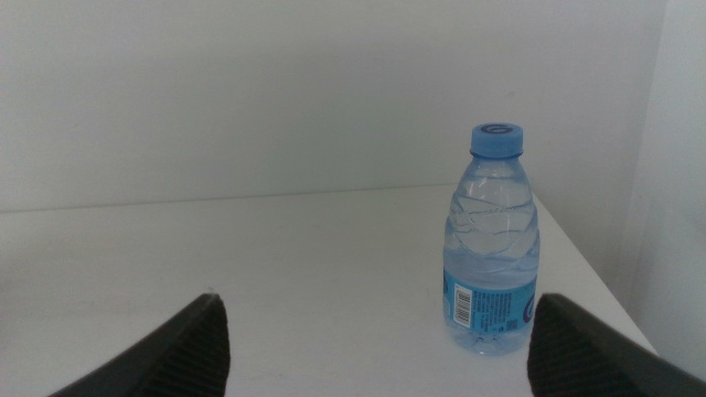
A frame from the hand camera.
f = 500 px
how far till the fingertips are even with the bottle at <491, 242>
Roughly 203 millimetres ahead of the tips.
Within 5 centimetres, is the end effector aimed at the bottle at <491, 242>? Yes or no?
No.
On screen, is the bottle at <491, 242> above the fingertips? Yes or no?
Yes.
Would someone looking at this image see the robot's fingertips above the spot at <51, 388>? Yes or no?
Yes.
